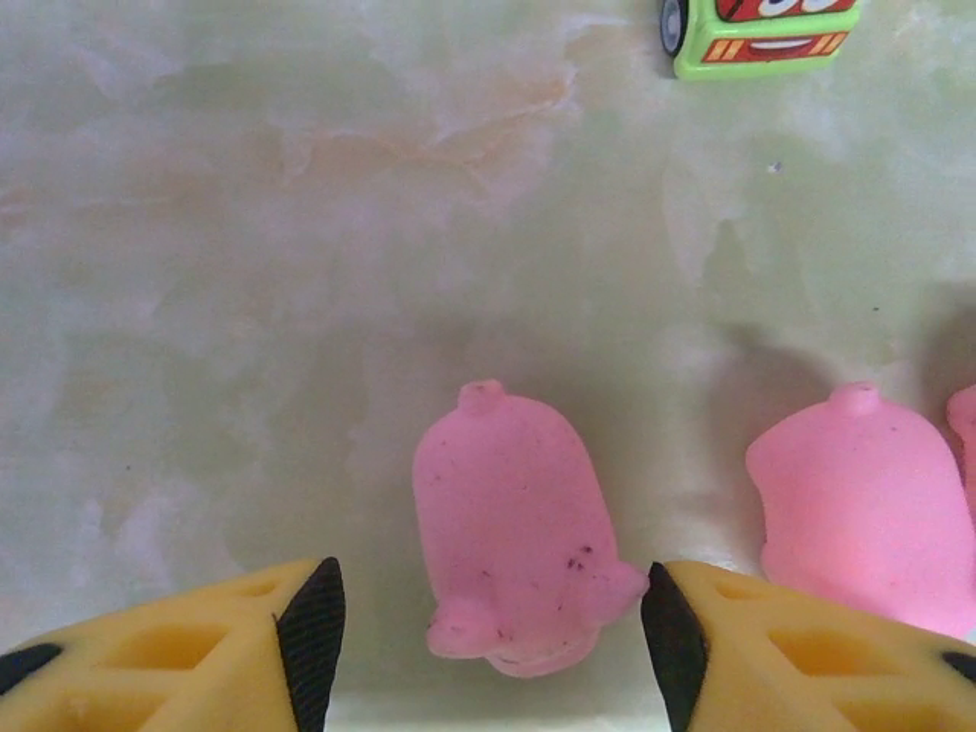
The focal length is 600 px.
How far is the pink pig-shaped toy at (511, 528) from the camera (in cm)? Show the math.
True span ~ 3.0 cm
Opposite edges: (421, 537), (610, 519)
Span in the image = sqrt((610 - 421)**2 + (537 - 519)**2) = 190 px
Distance from the camera = focal length * true span / span in the image = 600 * 3.0 / 190 = 9.5 cm
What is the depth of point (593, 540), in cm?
9.0
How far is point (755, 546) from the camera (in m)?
0.12
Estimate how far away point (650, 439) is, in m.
0.11
